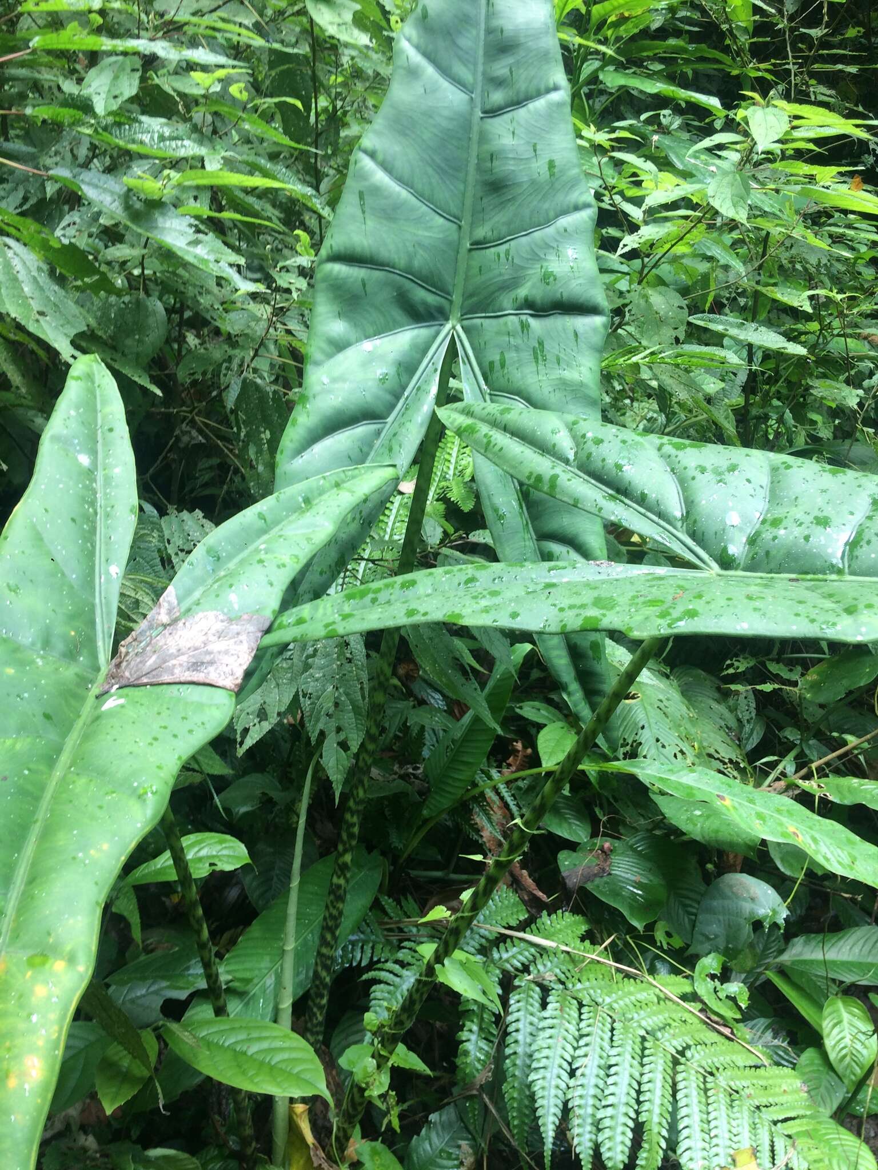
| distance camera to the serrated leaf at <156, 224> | 1045 mm |
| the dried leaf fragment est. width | 62 mm |
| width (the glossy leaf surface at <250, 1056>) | 59 mm |
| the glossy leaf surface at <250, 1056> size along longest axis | 138 mm |
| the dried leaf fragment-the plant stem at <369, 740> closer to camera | the dried leaf fragment |
